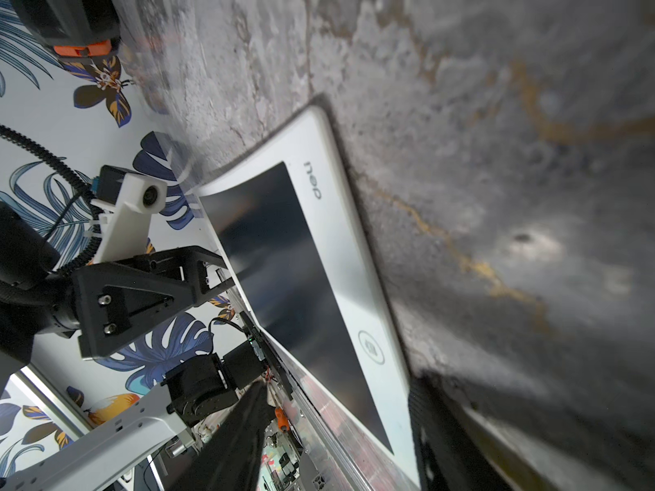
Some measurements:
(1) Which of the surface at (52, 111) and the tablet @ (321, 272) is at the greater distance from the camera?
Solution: The surface at (52, 111)
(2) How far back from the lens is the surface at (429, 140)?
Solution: 0.05 m
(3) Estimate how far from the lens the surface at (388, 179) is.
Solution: 0.06 m
